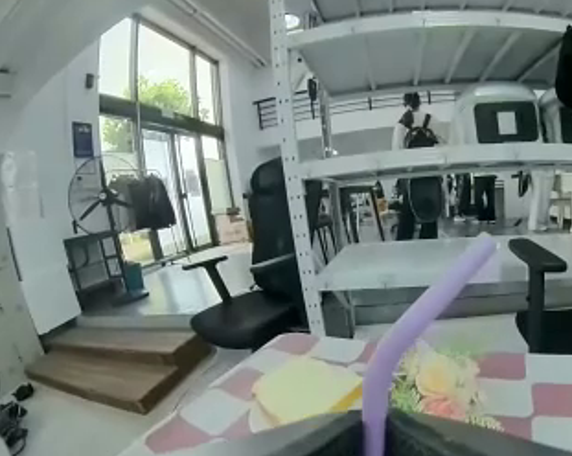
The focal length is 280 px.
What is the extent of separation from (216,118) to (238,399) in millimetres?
6947

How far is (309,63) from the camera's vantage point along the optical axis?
984 millimetres

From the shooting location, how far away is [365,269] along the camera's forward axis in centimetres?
91.8

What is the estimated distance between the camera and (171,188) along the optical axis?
519.3cm

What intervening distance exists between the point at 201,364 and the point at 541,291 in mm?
1912

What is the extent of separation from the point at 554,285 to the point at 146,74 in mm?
6151

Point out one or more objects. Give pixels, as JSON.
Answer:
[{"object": "purple straw", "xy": [405, 344]}]

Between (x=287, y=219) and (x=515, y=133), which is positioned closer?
(x=515, y=133)

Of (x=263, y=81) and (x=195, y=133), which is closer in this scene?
(x=195, y=133)

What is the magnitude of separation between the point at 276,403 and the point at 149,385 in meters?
1.521

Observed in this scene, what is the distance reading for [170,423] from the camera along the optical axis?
0.344 metres

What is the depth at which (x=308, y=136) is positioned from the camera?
6.781 metres

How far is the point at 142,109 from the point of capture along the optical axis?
4555 mm

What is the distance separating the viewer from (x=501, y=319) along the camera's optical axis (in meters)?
1.095

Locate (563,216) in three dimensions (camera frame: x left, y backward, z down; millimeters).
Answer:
(-3766, -2634, -347)

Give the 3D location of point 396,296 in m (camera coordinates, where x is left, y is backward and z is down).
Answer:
(-0.616, -1.452, 0.389)

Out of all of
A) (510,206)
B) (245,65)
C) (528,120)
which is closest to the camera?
(528,120)

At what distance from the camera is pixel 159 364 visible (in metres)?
1.657
